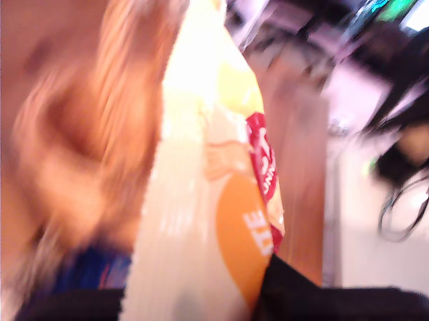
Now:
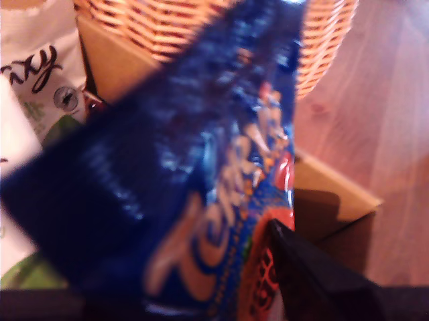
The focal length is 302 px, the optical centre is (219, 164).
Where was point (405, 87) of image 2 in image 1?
[291, 174]
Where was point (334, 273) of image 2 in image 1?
on the gripper
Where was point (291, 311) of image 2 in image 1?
on the gripper
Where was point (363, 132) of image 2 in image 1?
hidden
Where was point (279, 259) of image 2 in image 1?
on the gripper
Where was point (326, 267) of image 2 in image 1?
on the gripper
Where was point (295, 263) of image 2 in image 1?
on the gripper
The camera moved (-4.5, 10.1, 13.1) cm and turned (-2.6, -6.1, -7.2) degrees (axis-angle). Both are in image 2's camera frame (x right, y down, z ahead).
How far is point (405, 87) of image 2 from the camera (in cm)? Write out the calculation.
Same point in image 1: (291, 174)
Lens distortion: small
Corrected for the turn = (291, 174) rotated by (2.6, 6.1, 7.2) degrees = (325, 172)
Shift in y = 172 − 87 = 85 px
Pixels from centre = 172 − 164 = 8 px
Depth = (focal length × move down − pixels from centre × move ahead) / shift = (302 × 10.1 − 8 × 13.1) / 85 = (3050.2 − 104.8) / 85 = 2945.4 / 85 = 34.7 cm
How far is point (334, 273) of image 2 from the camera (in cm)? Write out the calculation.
Same point in image 1: it moves with the camera, so can't triangulate
Estimated depth ≈ 8.5 cm
